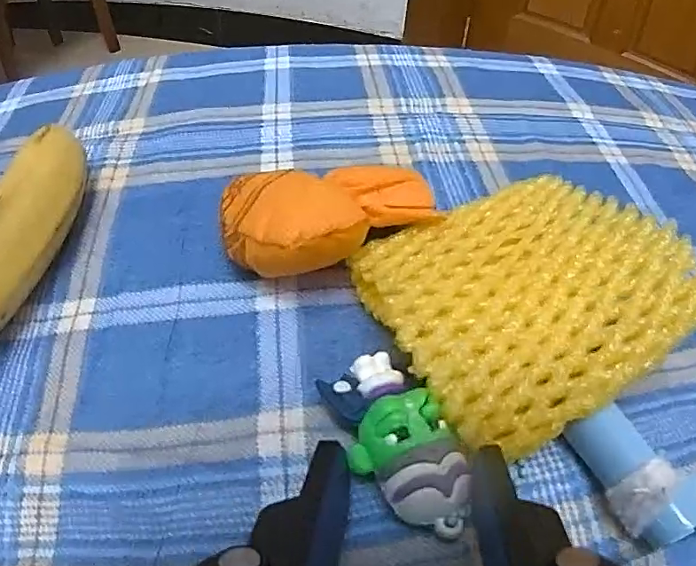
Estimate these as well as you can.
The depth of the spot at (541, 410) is 4.2 in.
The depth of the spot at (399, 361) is 5.5 in.
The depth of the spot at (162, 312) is 6.2 in.
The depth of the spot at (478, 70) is 10.6 in.
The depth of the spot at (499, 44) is 55.0 in.
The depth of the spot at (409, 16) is 47.9 in.
